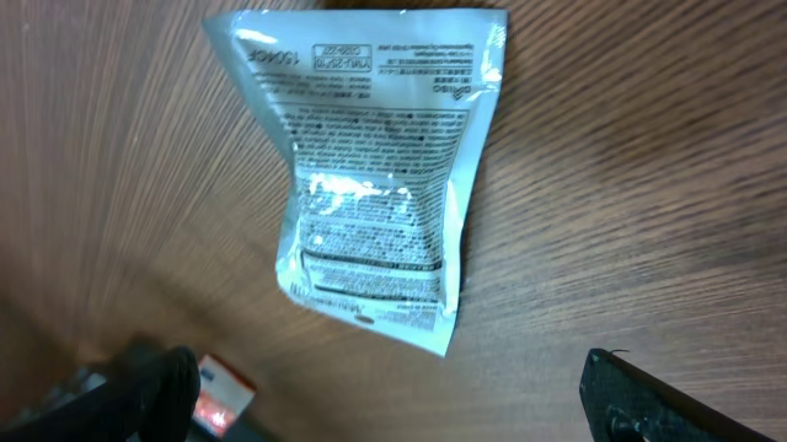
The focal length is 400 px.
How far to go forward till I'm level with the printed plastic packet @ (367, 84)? 41 mm.
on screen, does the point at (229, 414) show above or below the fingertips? Below.
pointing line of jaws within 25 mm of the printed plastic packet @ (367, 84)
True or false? false
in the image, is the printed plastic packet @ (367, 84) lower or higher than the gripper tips Higher.
